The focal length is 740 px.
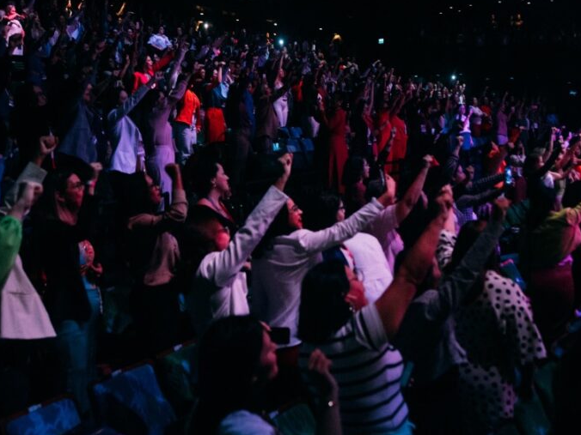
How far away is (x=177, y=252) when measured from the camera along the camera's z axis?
4.10 meters

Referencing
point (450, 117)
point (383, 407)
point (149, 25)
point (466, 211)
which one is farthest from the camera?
point (149, 25)

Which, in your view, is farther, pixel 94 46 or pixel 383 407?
pixel 94 46

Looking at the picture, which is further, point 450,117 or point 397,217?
point 450,117

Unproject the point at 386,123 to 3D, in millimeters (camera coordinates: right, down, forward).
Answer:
(1382, -1353, 10503)

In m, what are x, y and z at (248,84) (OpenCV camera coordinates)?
(-0.51, -1.65, 9.11)

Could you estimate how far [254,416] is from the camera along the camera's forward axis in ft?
6.14

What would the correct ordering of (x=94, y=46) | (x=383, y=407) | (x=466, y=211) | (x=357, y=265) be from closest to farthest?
(x=383, y=407), (x=357, y=265), (x=466, y=211), (x=94, y=46)

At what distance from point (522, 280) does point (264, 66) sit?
8.87 meters

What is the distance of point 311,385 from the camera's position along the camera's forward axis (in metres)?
2.02

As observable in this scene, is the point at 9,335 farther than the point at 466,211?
No

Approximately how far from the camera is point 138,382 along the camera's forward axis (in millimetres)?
3401

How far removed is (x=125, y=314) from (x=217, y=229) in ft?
5.85

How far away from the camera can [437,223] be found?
2605 millimetres

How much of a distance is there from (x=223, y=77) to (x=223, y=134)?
2415 mm

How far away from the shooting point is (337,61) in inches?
677

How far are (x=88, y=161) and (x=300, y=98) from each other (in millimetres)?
5481

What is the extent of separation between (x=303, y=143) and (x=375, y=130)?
105cm

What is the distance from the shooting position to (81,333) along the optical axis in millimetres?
3662

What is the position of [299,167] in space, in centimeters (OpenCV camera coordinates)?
(13, -68, 1006)

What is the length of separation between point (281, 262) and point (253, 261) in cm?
15

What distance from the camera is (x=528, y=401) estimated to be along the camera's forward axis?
2.90 m

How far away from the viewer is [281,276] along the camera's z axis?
325 cm
